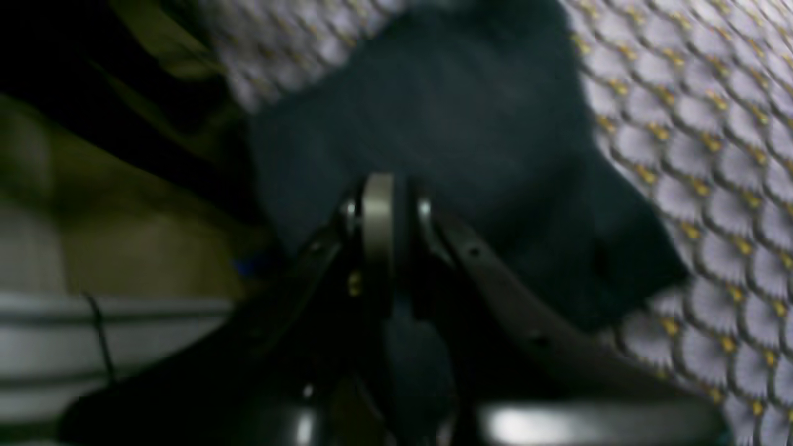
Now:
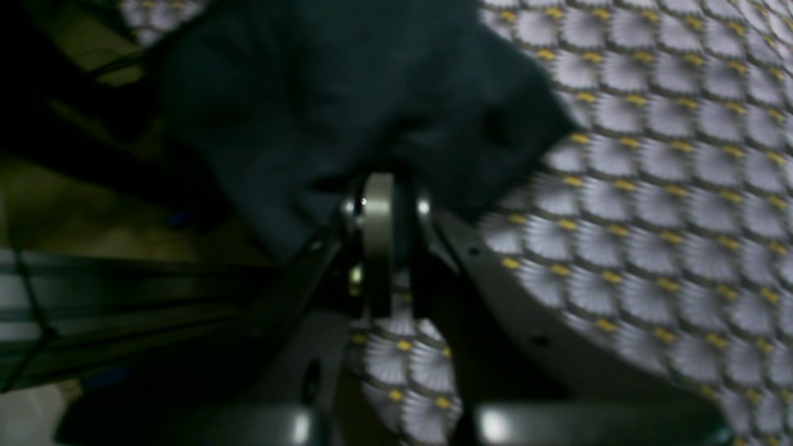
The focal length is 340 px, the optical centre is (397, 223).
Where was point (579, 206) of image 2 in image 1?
[672, 352]
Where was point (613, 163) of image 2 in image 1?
[716, 312]
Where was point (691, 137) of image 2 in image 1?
out of view
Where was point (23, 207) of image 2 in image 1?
[79, 176]
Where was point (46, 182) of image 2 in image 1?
[105, 157]
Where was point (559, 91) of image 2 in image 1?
[665, 221]
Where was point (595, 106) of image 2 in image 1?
[704, 244]
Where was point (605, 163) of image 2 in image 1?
[707, 310]
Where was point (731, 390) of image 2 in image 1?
out of view
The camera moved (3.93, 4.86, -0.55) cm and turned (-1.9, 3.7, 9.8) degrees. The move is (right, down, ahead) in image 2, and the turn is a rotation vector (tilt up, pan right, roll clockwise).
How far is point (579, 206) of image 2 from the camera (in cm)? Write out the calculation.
In image 1: (672, 352)
Lens distortion: small
Corrected for the turn = (672, 352) rotated by (1.9, -3.7, -9.8) degrees = (651, 290)
Parallax in y = 290 − 206 = 84 px
Pixels from centre = 290 − 223 = 67 px
Depth = (focal length × move down − pixels from centre × move ahead) / parallax = (340 × 4.86 − 67 × (-0.55)) / 84 = (1652.4 − (-36.85)) / 84 = 1689.25 / 84 = 20.1 cm
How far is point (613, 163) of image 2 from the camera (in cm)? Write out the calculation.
In image 1: (716, 312)
Lens distortion: small
Corrected for the turn = (716, 312) rotated by (1.9, -3.7, -9.8) degrees = (684, 245)
Parallax in y = 245 − 163 = 82 px
Pixels from centre = 245 − 223 = 22 px
Depth = (focal length × move down − pixels from centre × move ahead) / parallax = (340 × 4.86 − 22 × (-0.55)) / 82 = (1652.4 − (-12.1)) / 82 = 1664.5 / 82 = 20.3 cm
